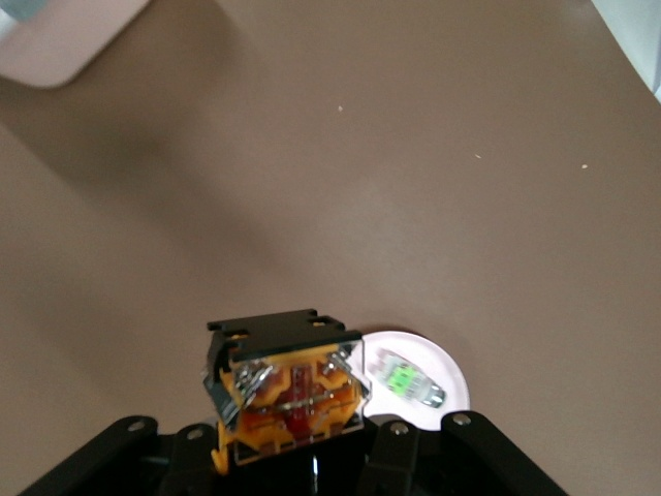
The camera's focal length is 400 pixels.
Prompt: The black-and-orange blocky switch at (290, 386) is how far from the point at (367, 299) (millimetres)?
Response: 372

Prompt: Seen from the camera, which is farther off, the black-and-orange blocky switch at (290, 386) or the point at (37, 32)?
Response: point at (37, 32)

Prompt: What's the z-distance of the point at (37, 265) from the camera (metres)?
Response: 0.444

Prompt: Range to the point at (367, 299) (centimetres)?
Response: 46.6

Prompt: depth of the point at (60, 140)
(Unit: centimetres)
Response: 43.6

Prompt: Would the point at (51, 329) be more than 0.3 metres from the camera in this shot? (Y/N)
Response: Y

